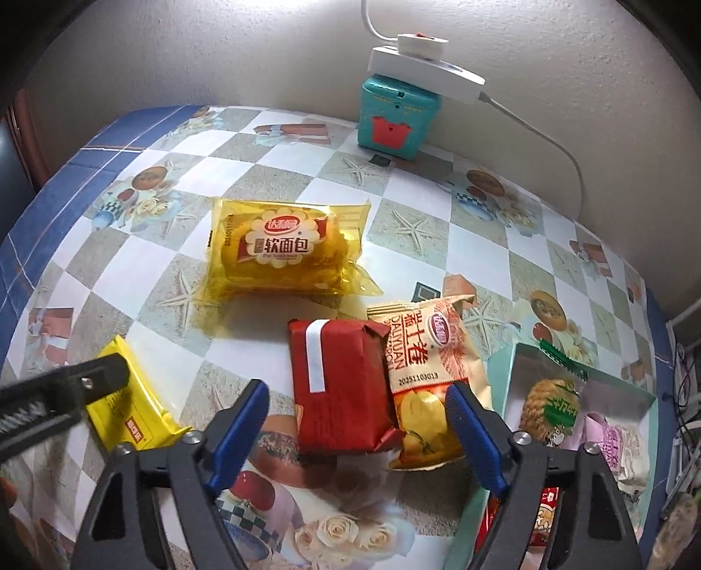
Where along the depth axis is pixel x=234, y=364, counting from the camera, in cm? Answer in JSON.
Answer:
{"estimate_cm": 14.5}
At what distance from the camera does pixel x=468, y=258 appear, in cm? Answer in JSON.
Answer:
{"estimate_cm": 21.4}
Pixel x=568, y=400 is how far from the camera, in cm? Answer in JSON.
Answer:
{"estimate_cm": 13.3}
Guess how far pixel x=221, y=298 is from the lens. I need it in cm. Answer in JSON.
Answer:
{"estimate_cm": 16.2}
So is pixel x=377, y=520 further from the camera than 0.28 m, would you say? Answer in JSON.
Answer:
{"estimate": false}
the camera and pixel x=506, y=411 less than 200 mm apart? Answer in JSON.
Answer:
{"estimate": true}
